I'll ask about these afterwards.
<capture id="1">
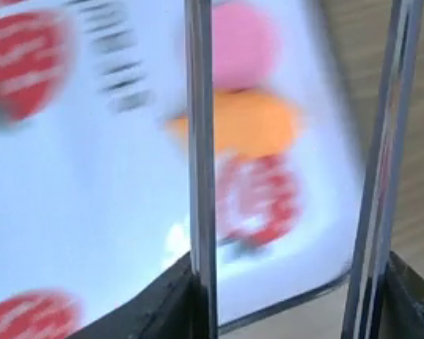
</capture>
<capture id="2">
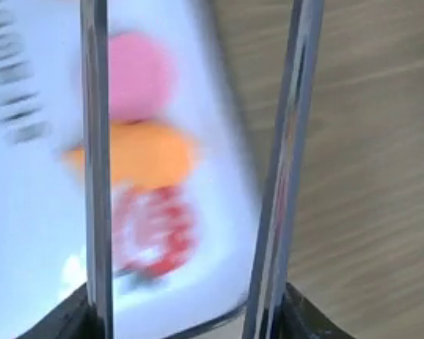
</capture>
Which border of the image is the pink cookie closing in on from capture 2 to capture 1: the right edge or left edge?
right edge

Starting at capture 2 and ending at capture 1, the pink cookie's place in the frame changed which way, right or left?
right

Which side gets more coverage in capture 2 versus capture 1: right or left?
right

